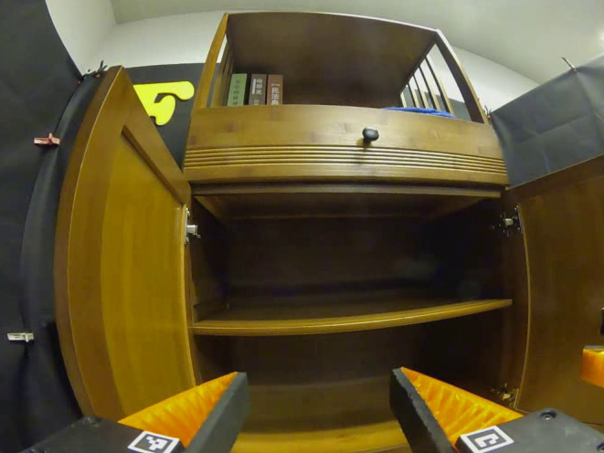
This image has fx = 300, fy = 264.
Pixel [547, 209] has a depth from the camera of 35.4 cm.
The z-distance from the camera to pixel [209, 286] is 51.0 cm.
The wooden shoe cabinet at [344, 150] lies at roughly 43.4 cm from the camera.
